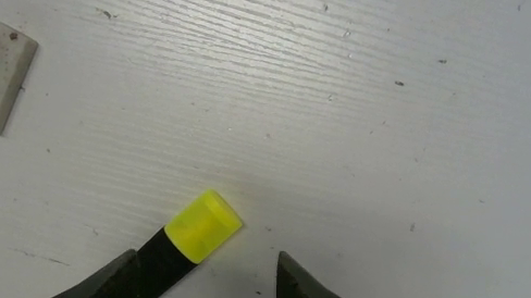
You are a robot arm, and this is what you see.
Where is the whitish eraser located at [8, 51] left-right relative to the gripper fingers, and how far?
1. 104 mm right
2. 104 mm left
2.
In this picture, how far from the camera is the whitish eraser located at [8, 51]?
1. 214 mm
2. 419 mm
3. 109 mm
1.
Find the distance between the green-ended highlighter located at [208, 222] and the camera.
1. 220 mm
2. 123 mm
1.
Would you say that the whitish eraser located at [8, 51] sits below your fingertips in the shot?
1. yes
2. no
2.
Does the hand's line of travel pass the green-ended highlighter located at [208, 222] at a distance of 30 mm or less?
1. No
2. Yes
1.
